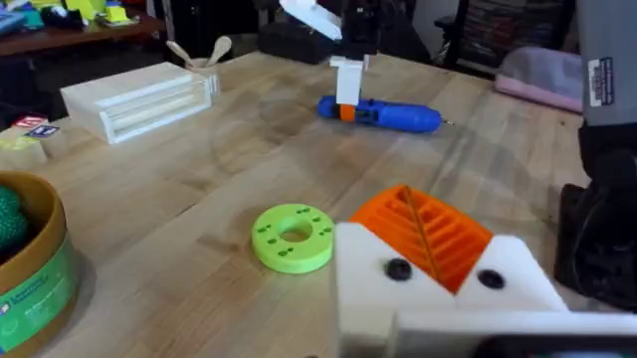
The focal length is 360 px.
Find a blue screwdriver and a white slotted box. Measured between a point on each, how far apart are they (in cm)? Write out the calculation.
Blue screwdriver: pixel (387, 113), depth ≈ 60.7 cm
White slotted box: pixel (139, 99), depth ≈ 56.4 cm
Offset in the image plane ≈ 39.5 cm
Depth offset = 60.7 − 56.4 = 4.3 cm
Distance = √(offset in the image plane² + depth offset²) = √(39.5² + 4.3²) = 39.7 cm
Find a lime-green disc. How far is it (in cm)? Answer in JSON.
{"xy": [292, 237], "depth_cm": 39.8}
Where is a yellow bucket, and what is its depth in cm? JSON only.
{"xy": [29, 288], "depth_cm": 25.2}
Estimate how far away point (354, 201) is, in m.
0.467
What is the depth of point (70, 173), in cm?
47.1
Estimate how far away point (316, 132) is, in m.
0.605
